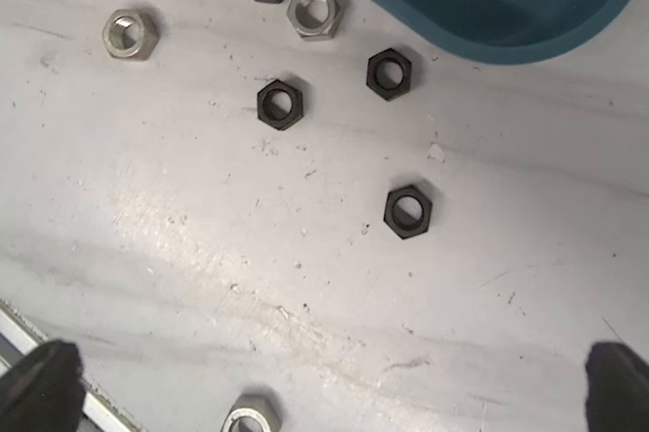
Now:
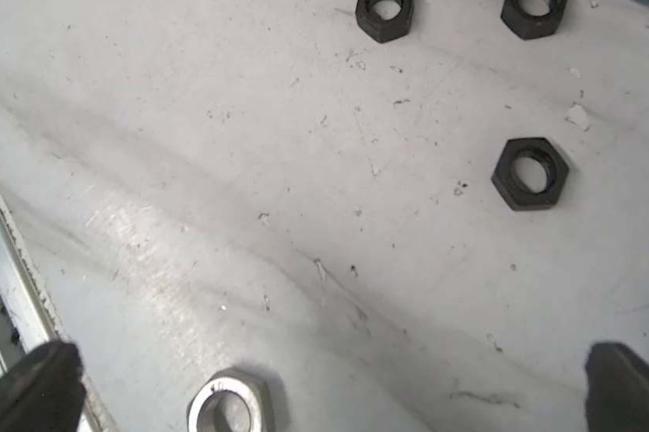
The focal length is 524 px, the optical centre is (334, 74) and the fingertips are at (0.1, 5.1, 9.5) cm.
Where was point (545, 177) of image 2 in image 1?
[419, 207]
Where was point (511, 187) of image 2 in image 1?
[398, 220]
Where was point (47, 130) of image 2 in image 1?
[50, 266]
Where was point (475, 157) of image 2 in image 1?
[371, 203]
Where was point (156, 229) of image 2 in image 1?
[159, 317]
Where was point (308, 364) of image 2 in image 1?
[291, 377]
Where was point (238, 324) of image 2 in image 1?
[237, 365]
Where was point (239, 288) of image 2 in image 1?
[231, 342]
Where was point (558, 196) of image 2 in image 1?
[429, 219]
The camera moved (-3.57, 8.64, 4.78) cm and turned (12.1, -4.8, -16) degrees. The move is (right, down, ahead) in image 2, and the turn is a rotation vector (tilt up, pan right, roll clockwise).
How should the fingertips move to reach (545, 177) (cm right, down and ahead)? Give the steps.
Match in image 1: (419, 207)
Lens distortion: small
With the camera's turn undone = (419, 207) rotated by (-12.1, 4.8, 16) degrees = (413, 363)
Shift in y = 363 − 177 = 186 px
Pixels from centre = 363 − 74 = 289 px
Depth = (focal length × move down − pixels from centre × move ahead) ÷ shift = (524 × 8.64 − 289 × 4.78) ÷ 186 = (4527.36 − 1381.42) ÷ 186 = 3145.94 ÷ 186 = 16.9 cm
Right of the camera ≈ 6.8 cm
Down from the camera ≈ 3.1 cm
From the fingertips = (right, down, depth) − fingertips = (6.8, 3.1, 16.9) − (0.1, 5.1, 9.5) = (6.7, -2.0, 7.4) cm
If I closed now, would that point be between the fingertips? no
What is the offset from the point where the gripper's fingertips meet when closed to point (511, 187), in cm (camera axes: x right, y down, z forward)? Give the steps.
Match in image 1: (398, 220)
Lens distortion: small
With the camera's turn undone = (398, 220) rotated by (-12.1, 4.8, 16) degrees = (387, 370)
Shift in y = 370 − 187 = 183 px
Pixels from centre = 370 − 74 = 296 px
Depth = (focal length × move down − pixels from centre × move ahead) ÷ shift = (524 × 8.64 − 296 × 4.78) ÷ 183 = (4527.36 − 1414.88) ÷ 183 = 3112.48 ÷ 183 = 17.0 cm
Right of the camera ≈ 5.8 cm
Down from the camera ≈ 3.4 cm
From the fingertips = (right, down, depth) − fingertips = (5.8, 3.4, 17.0) − (0.1, 5.1, 9.5) = (5.7, -1.7, 7.5) cm
If I closed now, would that point be between the fingertips? no
